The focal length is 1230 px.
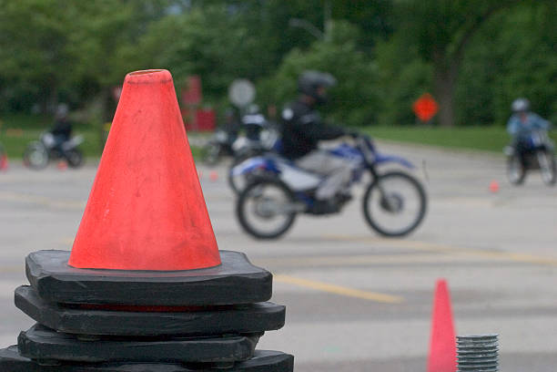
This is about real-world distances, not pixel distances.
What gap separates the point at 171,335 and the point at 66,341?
37cm

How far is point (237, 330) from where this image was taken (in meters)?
4.41

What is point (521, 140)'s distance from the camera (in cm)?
2281

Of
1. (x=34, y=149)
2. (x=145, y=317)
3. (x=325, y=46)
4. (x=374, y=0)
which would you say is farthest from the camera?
(x=325, y=46)

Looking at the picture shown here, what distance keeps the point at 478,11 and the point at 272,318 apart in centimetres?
4853

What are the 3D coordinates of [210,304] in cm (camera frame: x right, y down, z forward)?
(-24, 42, 436)

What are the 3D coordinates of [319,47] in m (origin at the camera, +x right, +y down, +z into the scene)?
(2.37, -8.07, 71.94)

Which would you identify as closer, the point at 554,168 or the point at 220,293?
the point at 220,293

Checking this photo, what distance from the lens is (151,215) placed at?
4.59 m

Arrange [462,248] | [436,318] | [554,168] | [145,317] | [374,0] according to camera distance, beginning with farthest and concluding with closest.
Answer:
[374,0]
[554,168]
[462,248]
[436,318]
[145,317]

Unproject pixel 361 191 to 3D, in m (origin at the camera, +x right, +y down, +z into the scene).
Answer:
(1.44, 0.09, 21.20)

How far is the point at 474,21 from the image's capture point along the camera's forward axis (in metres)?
57.6

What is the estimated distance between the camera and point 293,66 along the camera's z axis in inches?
2844

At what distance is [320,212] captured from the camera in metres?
13.1

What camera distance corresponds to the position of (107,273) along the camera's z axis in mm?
4488

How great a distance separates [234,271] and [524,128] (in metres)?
19.0

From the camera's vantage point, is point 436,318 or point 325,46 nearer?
point 436,318

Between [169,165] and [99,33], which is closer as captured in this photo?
[169,165]

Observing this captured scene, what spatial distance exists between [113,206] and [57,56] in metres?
63.3

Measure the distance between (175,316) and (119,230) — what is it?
490 mm

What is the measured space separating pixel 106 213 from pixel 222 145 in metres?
27.6

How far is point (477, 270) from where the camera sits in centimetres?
1031

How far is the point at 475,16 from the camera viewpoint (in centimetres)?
5459
